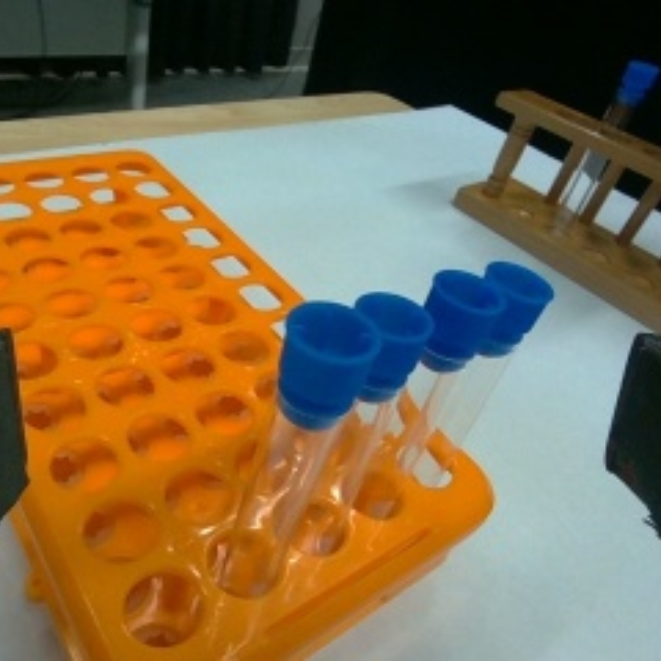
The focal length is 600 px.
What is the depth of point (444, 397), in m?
0.146
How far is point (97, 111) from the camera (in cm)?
196.8
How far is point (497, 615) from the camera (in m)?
0.203
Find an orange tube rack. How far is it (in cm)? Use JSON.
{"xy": [67, 249], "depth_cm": 23.7}
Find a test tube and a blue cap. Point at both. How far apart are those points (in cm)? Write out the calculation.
Test tube: at (329, 337), depth: about 10.5 cm
Blue cap: at (397, 318), depth: about 12.3 cm
Offset across the image: about 1.7 cm
Depth offset = 12.3 - 10.5 = 1.8 cm
Straight-line distance = sqrt(offset across the image^2 + depth offset^2) = sqrt(1.7^2 + 1.8^2) = 2.5 cm
